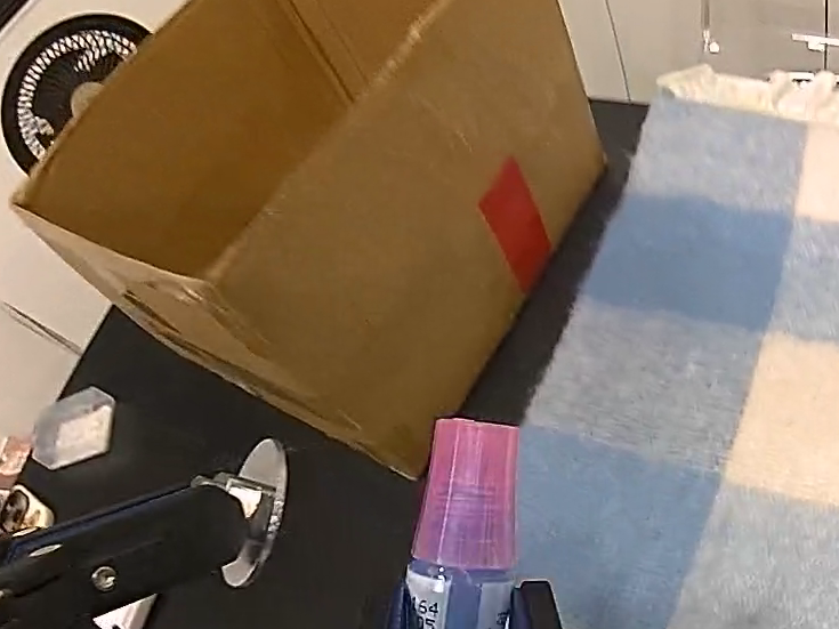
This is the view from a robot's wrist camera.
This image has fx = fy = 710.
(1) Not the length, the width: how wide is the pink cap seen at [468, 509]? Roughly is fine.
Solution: 15 mm
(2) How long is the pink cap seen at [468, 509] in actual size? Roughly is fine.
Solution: 26 mm
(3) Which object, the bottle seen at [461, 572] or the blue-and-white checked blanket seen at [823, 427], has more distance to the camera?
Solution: The blue-and-white checked blanket
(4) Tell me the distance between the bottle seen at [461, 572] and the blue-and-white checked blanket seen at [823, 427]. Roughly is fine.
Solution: 330 mm
